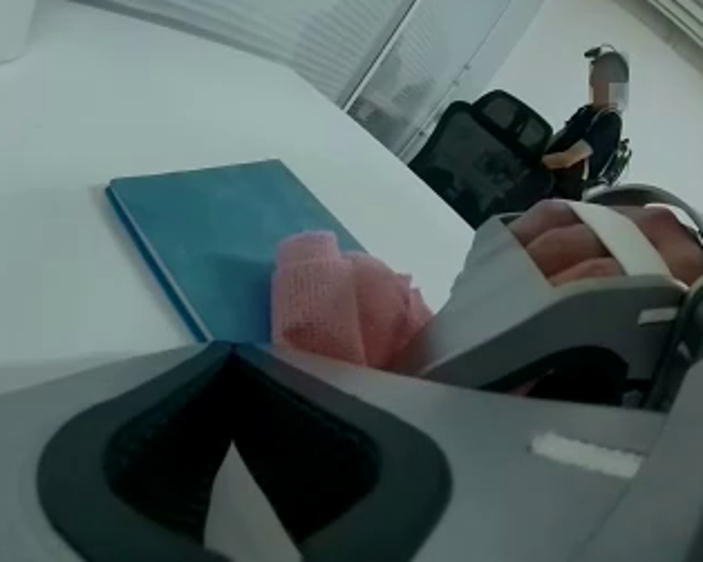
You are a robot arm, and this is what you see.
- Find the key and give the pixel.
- No key in view.
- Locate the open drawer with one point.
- Not in the image.
- Does the photo show a notebook? Write 1 for yes and 0 for no.
- 1
- Find the cloth. Give the pixel, then the depth in centimeters.
- column 336, row 301, 14.0 cm
